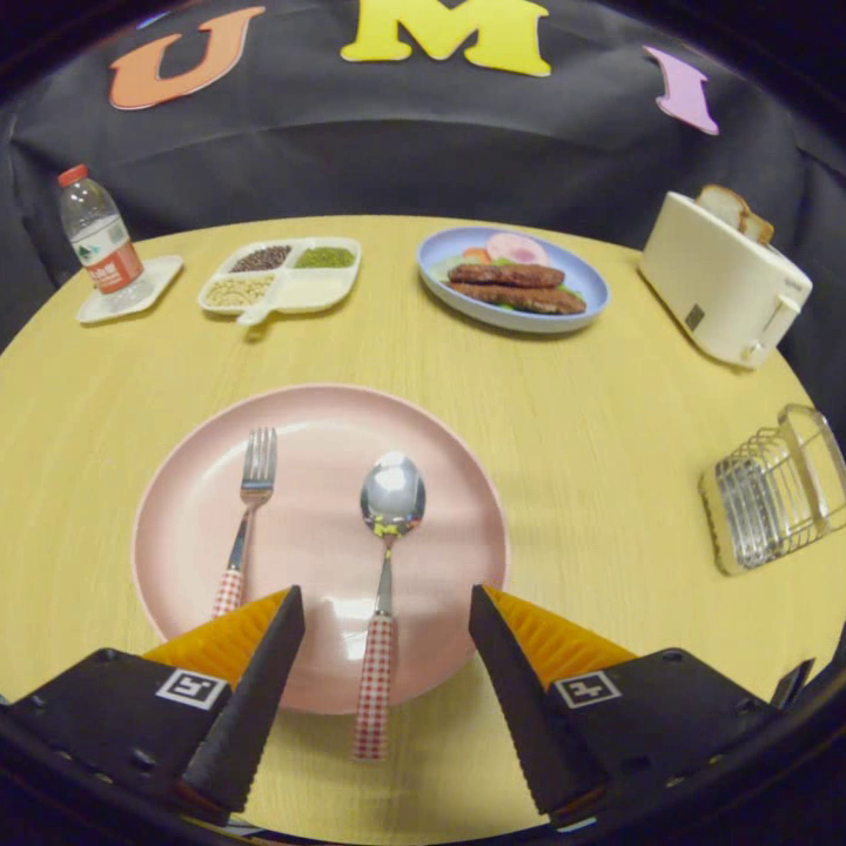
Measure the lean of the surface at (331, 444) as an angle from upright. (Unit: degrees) 85°
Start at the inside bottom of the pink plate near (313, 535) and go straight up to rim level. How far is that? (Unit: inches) 0.9 inches
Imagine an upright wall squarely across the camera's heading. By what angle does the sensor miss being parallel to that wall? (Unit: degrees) 55°
